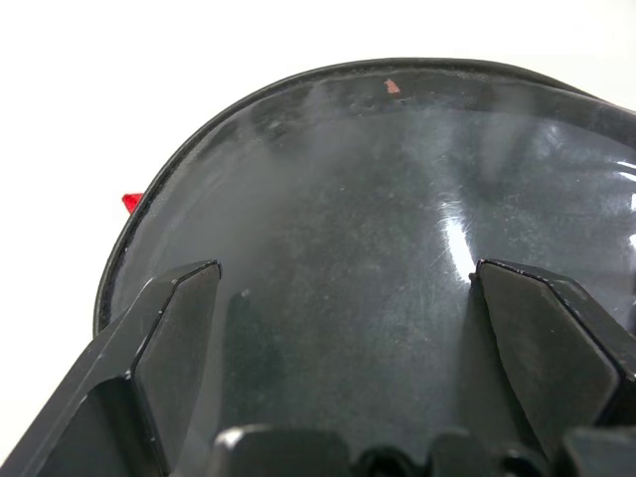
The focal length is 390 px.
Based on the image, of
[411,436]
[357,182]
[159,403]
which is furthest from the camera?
[357,182]

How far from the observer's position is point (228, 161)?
0.449 ft

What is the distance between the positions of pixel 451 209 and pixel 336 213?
3.4cm

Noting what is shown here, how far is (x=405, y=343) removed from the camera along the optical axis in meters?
0.10

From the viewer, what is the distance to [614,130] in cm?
11.8

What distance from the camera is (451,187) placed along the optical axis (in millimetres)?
119

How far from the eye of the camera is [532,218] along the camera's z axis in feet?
0.36

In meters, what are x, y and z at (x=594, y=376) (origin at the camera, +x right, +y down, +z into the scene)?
(0.045, 0.022, 0.063)

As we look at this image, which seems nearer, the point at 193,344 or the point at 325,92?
the point at 193,344

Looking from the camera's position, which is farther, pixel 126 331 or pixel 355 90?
pixel 355 90

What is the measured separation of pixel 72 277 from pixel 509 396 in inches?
5.42

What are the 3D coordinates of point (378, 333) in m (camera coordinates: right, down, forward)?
(0.015, 0.024, 0.100)

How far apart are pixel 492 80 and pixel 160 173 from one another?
118 millimetres

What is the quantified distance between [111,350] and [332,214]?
7.3 cm

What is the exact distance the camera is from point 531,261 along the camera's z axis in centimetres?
10.4

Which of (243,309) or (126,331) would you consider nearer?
(126,331)

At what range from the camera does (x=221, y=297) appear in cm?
11.1

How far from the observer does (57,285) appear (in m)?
0.13

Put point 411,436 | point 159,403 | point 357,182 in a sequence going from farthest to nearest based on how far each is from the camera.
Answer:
point 357,182, point 411,436, point 159,403

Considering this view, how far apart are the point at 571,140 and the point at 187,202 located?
12.3 centimetres

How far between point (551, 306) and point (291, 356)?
60 millimetres

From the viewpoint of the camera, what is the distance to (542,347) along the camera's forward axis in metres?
0.08

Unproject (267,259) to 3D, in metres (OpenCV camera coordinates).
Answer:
(-0.014, 0.006, 0.115)
